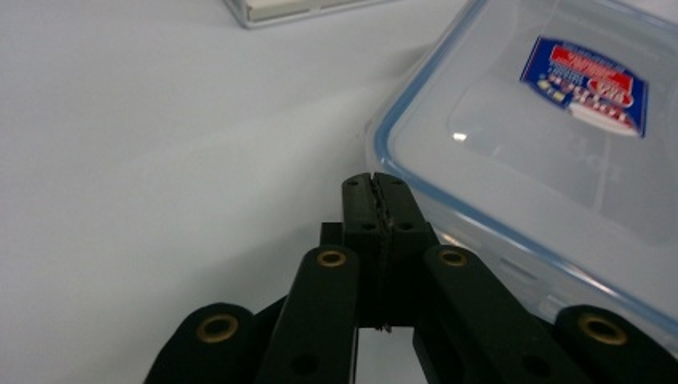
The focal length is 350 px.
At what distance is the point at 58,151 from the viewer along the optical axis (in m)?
0.18

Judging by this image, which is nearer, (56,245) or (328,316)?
(328,316)

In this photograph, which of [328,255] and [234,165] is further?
[234,165]

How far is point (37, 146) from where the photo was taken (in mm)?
176

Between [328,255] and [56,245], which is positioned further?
[56,245]

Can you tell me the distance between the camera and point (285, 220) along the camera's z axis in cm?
17.3

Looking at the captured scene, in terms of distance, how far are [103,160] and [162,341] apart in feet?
0.33

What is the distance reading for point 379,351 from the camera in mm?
146

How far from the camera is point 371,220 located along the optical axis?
3.41 inches

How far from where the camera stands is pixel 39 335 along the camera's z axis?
13.3 cm

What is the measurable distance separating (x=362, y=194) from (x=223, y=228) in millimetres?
93

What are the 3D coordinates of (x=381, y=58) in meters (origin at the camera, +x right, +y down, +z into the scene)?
(0.030, -0.097, 0.250)

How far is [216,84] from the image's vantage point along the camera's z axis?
0.21 m

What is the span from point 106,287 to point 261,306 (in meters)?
0.07

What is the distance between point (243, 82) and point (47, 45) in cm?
12.2

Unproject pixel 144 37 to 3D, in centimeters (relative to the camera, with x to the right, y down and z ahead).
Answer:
(-12.9, -10.3, 22.9)

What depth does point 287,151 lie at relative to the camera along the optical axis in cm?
19.5

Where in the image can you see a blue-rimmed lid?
[552, 160]
